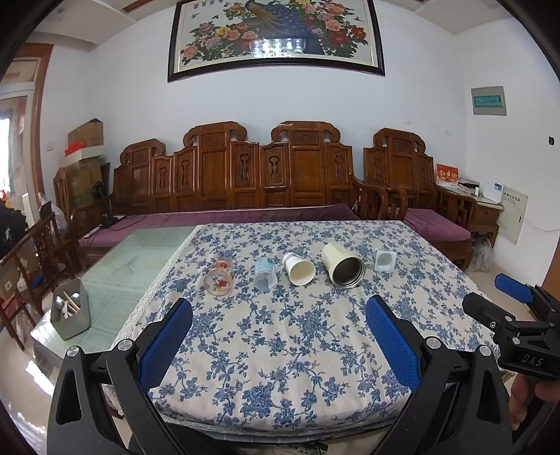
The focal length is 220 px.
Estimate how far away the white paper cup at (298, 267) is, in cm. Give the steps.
Physical size ≈ 6.7 cm
Opposite edges: (287, 272), (311, 262)
Apparent size = √((311 - 287)² + (272 - 262)²) = 26 px
Depth = focal length × physical size / apparent size = 220 × 6.7 / 26 = 56.7 cm
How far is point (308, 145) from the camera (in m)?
1.495
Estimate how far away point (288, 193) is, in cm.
155.6
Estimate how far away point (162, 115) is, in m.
1.419
